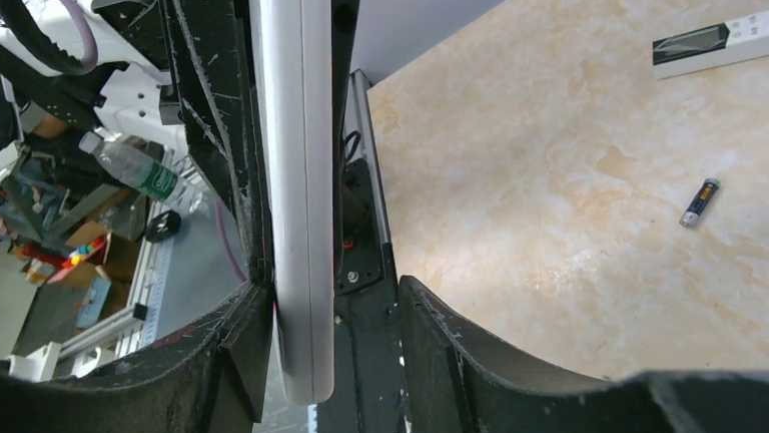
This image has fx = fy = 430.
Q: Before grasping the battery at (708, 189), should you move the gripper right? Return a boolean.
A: true
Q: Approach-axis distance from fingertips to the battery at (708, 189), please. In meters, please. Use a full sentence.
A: The gripper's remaining advance to be level with the battery at (708, 189) is 0.157 m.
